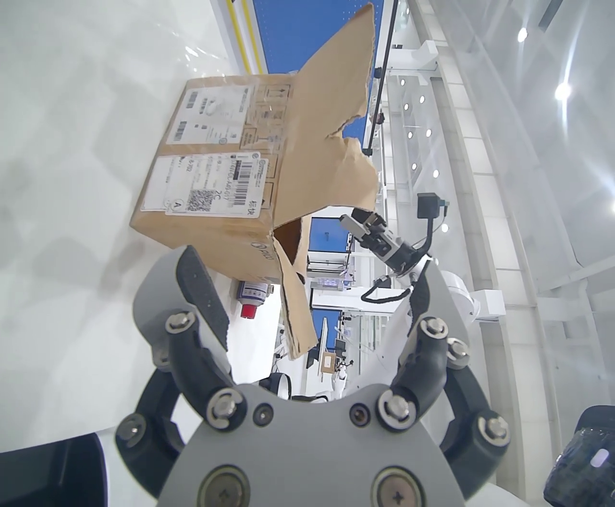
**Question:** What's the camera's distance to the spray can at (252, 295), in feet? Leave out the unit.
**Answer:** 1.7

**Question:** What's the distance to the point at (517, 149) from the camera position, in feet? Leave out the unit.
**Answer:** 15.3

**Question:** Is the point at (556, 137) nearer to the camera than the point at (519, 194), or the other way round?
**Answer:** point at (556, 137)

